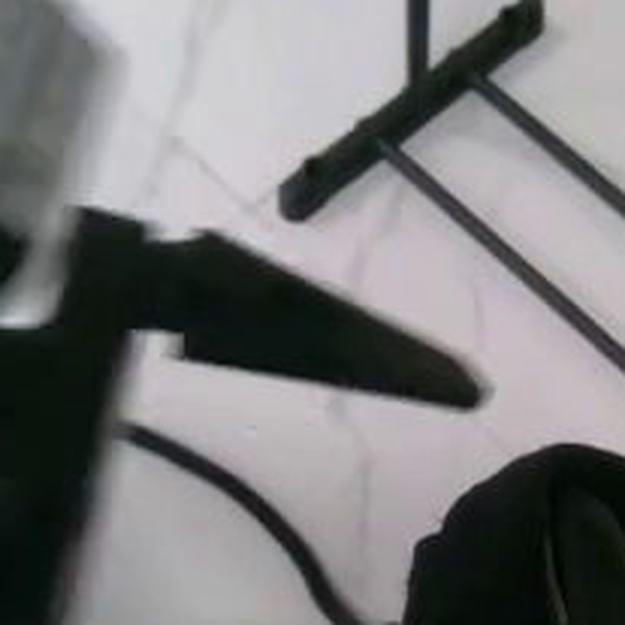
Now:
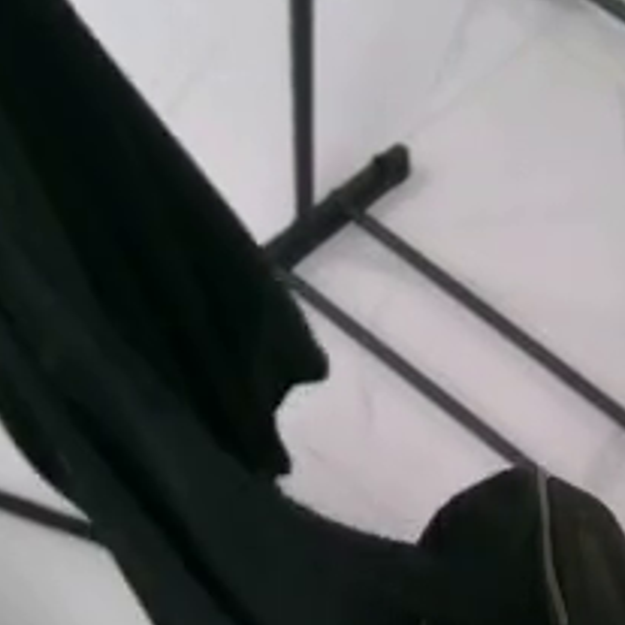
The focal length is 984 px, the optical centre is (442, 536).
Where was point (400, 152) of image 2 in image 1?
[532, 4]
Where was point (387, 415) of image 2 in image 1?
[500, 323]
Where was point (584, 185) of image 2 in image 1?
out of view
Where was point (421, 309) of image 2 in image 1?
[546, 197]
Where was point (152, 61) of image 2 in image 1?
out of view
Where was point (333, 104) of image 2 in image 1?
out of view
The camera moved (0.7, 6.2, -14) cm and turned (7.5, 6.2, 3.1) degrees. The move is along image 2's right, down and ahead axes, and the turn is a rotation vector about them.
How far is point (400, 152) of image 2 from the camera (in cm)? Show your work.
Same point in image 1: (532, 4)
Lens distortion: small
Corrected for the turn = (532, 4) rotated by (-7.5, -6.2, -3.1) degrees = (399, 160)
Disparity in y = 160 − 152 = 8 px, too small to triangulate
Estimated depth ≈ 136.6 cm
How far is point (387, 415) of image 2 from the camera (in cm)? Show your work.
Same point in image 1: (500, 323)
Lens distortion: small
Corrected for the turn = (500, 323) rotated by (-7.5, -6.2, -3.1) degrees = (385, 455)
Disparity in y = 455 − 415 = 40 px
Pixels from centre = 455 − 536 = -81 px
Depth = (focal length × move down − pixels from centre × move ahead) ÷ disparity = (984 × 6.2 − (-81) × (-14)) ÷ 40 = (6100.8 − 1134) ÷ 40 = 4966.8 ÷ 40 = 124.2 cm
